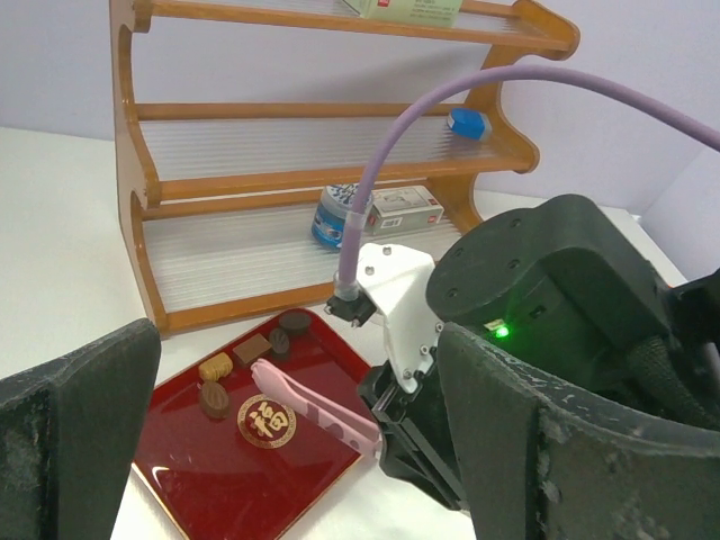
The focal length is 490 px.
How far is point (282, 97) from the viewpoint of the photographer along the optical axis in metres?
0.670

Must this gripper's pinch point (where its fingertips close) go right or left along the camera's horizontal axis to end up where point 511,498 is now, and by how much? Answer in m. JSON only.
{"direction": "right", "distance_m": 0.049}

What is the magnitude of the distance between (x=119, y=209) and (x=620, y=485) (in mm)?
589

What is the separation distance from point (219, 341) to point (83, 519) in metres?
0.410

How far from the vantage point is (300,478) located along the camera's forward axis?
1.394 feet

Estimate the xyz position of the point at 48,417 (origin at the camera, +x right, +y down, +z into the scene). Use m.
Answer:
(-0.057, 0.027, 0.083)

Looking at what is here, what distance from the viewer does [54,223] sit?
1.750ft

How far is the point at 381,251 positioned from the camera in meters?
0.277

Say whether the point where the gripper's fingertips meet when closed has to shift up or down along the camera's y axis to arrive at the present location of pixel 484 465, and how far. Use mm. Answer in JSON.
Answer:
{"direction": "down", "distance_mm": 25}

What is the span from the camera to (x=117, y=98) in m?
0.440

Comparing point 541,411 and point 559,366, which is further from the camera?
point 559,366

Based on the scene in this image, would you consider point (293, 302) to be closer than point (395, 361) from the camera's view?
No

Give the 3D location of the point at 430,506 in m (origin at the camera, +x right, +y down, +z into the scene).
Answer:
(0.063, 0.217, 0.448)

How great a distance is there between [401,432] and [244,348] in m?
0.256

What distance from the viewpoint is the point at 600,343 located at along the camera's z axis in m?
0.187

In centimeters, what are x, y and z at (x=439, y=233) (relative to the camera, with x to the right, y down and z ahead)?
(11.7, -5.5, 74.1)

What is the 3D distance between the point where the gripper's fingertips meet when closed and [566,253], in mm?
95

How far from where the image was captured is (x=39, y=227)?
52.3cm

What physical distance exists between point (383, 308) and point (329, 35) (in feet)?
1.624

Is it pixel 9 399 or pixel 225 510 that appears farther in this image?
pixel 225 510

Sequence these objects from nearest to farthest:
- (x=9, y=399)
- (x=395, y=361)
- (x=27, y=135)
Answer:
(x=9, y=399) → (x=395, y=361) → (x=27, y=135)

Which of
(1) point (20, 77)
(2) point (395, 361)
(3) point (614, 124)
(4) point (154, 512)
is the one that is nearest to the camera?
(2) point (395, 361)

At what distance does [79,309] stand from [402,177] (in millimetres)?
367

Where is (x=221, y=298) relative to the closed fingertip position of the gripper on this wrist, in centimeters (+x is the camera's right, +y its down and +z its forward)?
(-13.7, 1.4, 38.7)

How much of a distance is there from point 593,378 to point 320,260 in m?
0.462

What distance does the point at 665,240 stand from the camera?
38.11 inches

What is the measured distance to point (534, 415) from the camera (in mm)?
87
